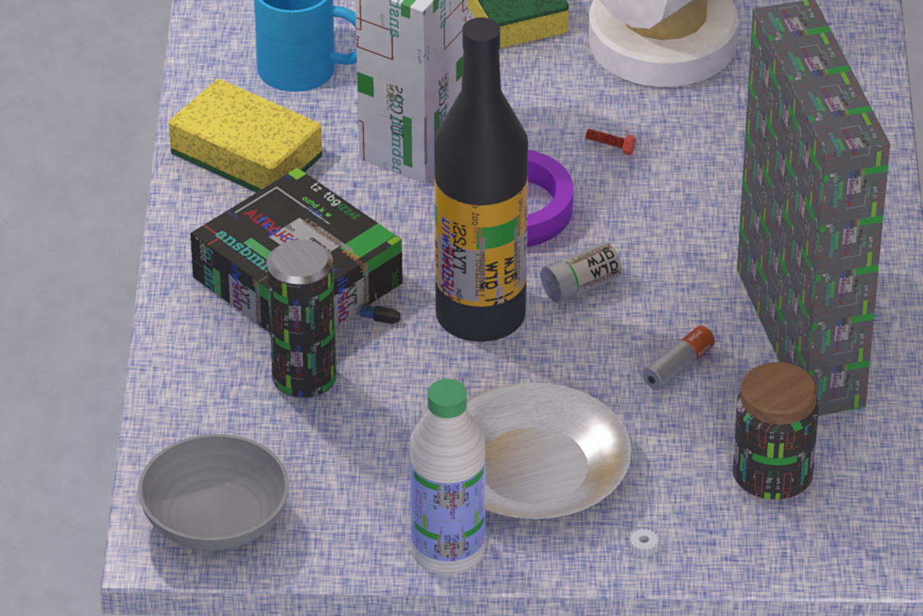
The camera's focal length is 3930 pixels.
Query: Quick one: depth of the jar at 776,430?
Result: approx. 3.08 m
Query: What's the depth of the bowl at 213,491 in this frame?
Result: approx. 3.14 m
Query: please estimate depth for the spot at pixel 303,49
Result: approx. 3.49 m
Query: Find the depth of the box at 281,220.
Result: approx. 3.31 m
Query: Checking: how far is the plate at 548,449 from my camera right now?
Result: approx. 3.18 m
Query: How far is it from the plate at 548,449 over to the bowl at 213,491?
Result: approx. 0.27 m
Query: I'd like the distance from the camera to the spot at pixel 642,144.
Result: approx. 3.47 m
